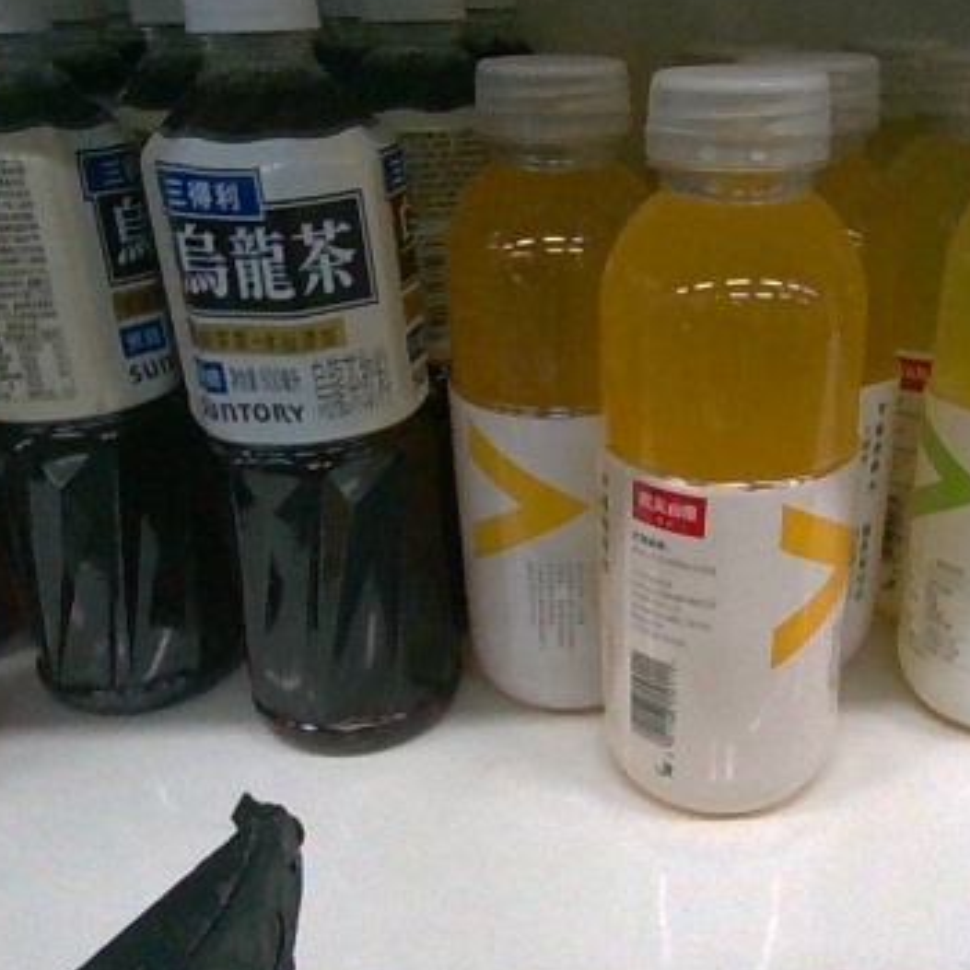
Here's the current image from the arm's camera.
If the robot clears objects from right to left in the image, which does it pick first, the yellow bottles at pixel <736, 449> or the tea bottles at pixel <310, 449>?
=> the yellow bottles
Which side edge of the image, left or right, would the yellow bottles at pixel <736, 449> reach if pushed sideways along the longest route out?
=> left
